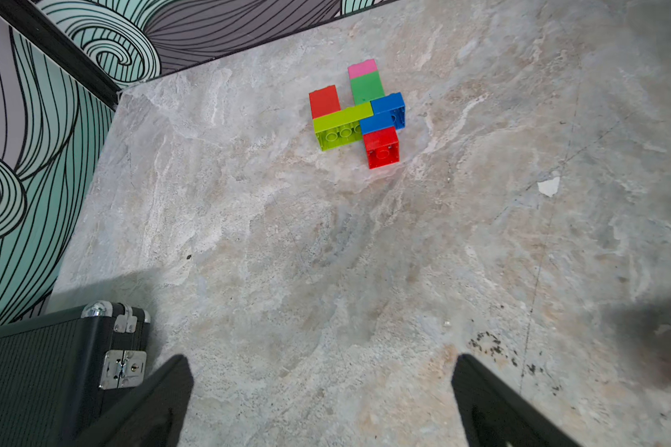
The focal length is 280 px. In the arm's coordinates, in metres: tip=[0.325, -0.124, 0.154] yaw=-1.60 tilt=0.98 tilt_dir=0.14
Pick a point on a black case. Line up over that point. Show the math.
Black case: pixel (16, 380)
Spot straight below the gripper: (368, 362)
Offset right in the image ~ -0.285 m
Offset up in the image ~ -0.011 m
Image right, in the arm's axes = (cos(yaw), sin(yaw)) = (cos(-1.60), sin(-1.60)) = (-0.029, -1.000)
Image up, in the arm's axes = (-sin(yaw), cos(yaw)) = (1.000, -0.029)
Move = offset right * image right + offset up * image up = -0.285 * (-0.029, -1.000) + (-0.011) * (1.000, -0.029) = (-0.003, 0.285) m
Goal = tip + move = (0.325, -0.124) + (-0.003, 0.285) = (0.322, 0.161) m
Distance to move = sqrt((-0.003)**2 + 0.285**2) = 0.285 m
Lined up before the move (within 0.02 m)? 0.285 >= 0.02, so no
